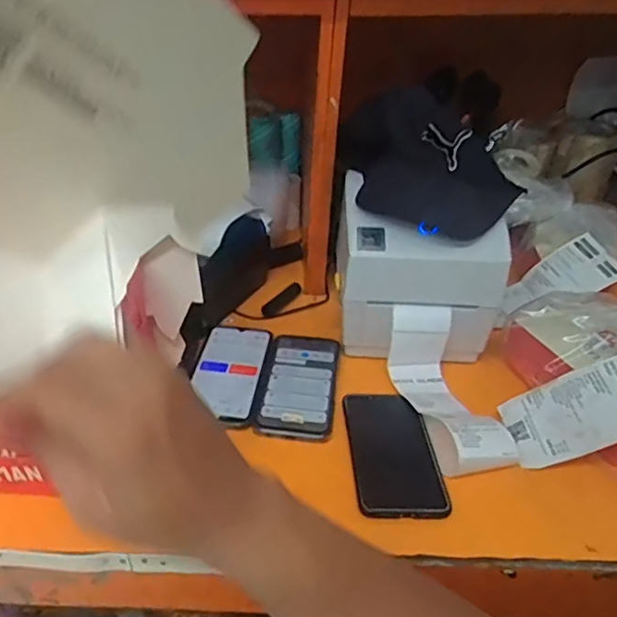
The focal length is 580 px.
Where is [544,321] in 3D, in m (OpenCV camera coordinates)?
(0.254, 0.015, 0.654)

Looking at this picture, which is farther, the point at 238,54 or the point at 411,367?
the point at 411,367

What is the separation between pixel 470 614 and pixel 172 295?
33.5 cm

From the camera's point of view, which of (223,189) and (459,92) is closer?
(223,189)

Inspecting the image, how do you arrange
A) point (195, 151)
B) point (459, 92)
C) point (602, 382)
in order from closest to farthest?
1. point (195, 151)
2. point (602, 382)
3. point (459, 92)

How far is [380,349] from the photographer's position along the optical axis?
2.237 ft

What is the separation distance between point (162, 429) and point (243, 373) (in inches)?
16.43

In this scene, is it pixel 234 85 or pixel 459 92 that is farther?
pixel 459 92

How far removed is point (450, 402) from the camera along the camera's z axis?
631 mm

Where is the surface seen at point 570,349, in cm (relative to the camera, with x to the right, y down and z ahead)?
(26.6, 4.3, 61.8)

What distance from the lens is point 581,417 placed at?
55.8cm

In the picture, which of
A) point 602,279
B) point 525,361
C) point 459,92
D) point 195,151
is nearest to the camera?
point 195,151

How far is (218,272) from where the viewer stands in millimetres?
746

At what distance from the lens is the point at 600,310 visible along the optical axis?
2.094ft

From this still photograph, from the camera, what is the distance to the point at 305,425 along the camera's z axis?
0.584 m

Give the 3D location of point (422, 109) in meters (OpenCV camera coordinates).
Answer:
(0.123, -0.218, 0.666)

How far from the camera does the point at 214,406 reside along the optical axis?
60.9 centimetres

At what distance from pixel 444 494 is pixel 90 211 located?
0.378 metres

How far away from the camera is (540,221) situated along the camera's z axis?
91.1 centimetres

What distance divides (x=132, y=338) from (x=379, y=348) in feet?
1.403

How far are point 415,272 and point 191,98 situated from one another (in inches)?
15.29

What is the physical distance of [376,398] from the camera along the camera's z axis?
0.633m

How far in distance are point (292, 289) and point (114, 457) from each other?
602 mm
